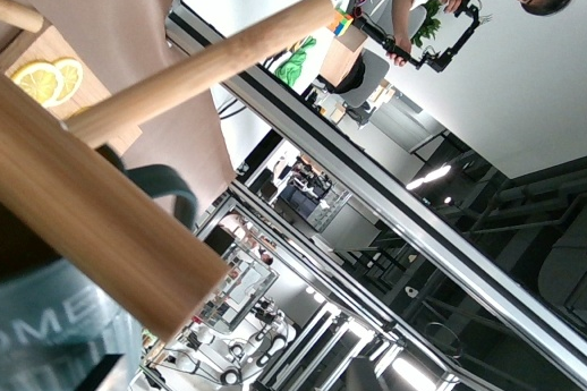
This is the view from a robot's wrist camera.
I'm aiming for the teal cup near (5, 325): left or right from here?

left

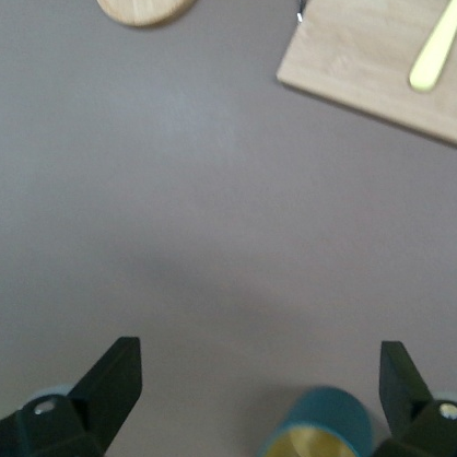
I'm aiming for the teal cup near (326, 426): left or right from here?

right

